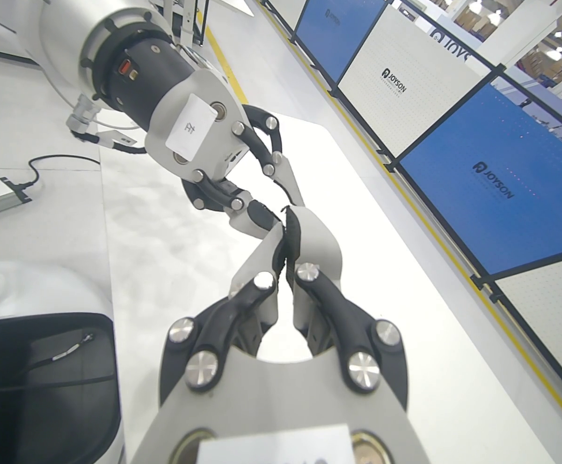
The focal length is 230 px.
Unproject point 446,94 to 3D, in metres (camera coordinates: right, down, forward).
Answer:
(1.544, -1.277, 1.841)

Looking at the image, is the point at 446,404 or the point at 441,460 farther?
the point at 446,404

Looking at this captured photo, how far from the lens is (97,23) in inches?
4.45

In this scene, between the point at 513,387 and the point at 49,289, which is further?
the point at 513,387

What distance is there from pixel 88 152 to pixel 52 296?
82.3 centimetres

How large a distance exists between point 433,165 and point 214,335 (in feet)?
8.557

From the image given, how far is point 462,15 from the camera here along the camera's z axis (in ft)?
7.617

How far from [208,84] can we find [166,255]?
20.0 cm

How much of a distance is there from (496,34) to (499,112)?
1358mm

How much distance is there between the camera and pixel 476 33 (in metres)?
2.245

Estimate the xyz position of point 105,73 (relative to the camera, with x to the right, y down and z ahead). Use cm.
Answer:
(-10.4, -9.5, 12.6)

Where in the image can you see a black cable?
(30,164)

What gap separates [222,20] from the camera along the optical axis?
2.431 metres

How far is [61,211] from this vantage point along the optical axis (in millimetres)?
816

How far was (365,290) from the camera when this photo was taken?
15.08 inches

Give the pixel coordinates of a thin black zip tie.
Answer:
(283, 208)

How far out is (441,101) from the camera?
1.882 meters

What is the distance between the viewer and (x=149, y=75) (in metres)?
0.127
